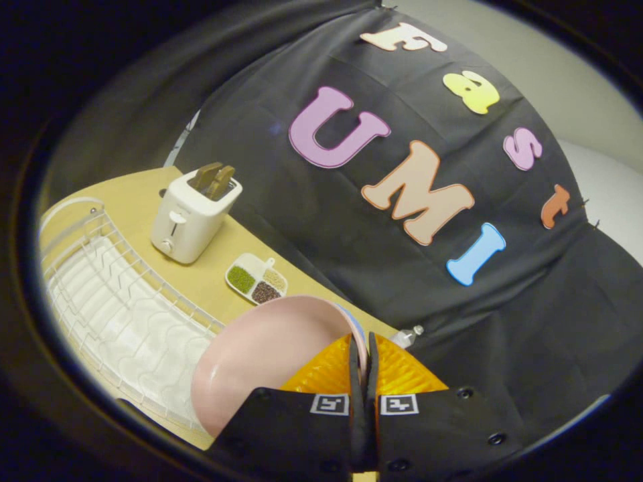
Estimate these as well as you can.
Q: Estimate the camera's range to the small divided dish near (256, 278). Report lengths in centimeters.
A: 57.4
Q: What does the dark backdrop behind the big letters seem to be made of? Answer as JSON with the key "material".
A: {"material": "fabric"}
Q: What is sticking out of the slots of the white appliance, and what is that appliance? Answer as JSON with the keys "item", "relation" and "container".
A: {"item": "bread slices", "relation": "in", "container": "toaster"}
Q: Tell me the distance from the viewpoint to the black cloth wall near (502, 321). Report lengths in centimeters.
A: 72.9
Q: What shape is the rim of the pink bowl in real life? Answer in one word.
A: Round
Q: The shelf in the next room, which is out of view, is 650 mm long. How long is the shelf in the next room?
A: It is 650 mm long.
